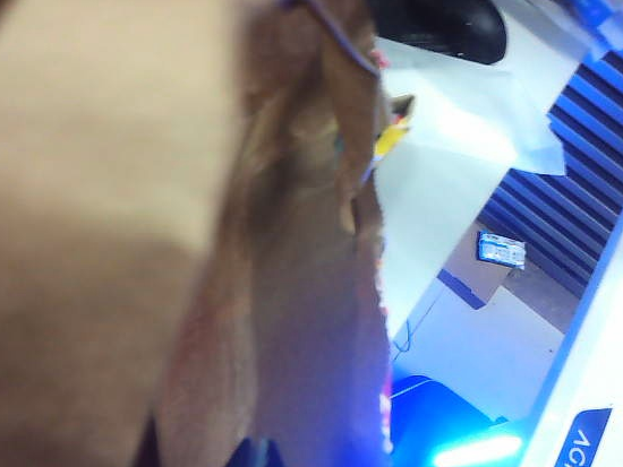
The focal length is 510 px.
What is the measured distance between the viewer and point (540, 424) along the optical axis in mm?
405

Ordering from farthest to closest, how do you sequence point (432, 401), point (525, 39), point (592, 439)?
point (432, 401) → point (525, 39) → point (592, 439)

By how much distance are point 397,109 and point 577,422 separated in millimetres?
305

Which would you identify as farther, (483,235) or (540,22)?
(483,235)

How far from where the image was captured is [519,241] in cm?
133.0

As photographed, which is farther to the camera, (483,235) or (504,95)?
(483,235)

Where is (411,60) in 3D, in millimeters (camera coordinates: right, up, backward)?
(104, 180, -539)

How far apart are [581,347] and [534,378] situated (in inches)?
35.37

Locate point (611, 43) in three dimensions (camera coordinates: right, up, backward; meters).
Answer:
(0.321, 0.204, -0.560)

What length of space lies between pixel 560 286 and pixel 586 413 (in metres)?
1.046

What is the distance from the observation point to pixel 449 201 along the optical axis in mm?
481

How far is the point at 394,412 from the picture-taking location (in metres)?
1.020

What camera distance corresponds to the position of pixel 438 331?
4.084 ft

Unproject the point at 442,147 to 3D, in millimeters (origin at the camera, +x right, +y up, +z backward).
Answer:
(127, 84, -503)

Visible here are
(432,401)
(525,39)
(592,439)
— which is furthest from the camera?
(432,401)

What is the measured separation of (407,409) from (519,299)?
49.4 cm

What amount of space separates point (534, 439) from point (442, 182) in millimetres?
231

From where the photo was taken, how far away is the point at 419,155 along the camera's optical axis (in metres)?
0.494

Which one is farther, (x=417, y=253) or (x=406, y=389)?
(x=406, y=389)

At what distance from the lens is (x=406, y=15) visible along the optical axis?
0.566 meters

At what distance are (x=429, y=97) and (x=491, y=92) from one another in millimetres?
68

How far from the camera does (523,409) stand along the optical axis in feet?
3.991

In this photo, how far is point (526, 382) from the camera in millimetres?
1244
